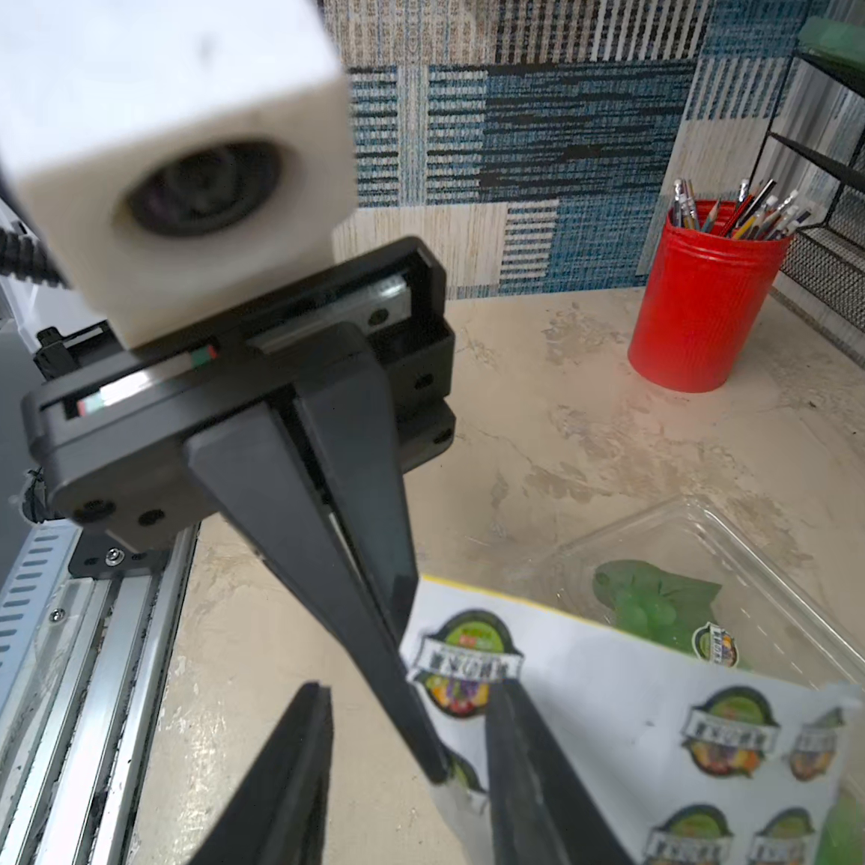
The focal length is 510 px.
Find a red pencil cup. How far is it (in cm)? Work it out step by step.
Location: (711, 278)
Edges: (680, 391), (725, 238)
Apparent size = sqrt((725 - 680)^2 + (391 - 238)^2) = 159 px
Actual size ≈ 15.0 cm
Distance from the camera = focal length * actual size / apparent size = 510 * 15.0 / 159 = 48.1 cm
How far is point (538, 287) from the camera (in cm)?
75.6
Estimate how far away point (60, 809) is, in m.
0.289
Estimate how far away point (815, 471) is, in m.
0.462
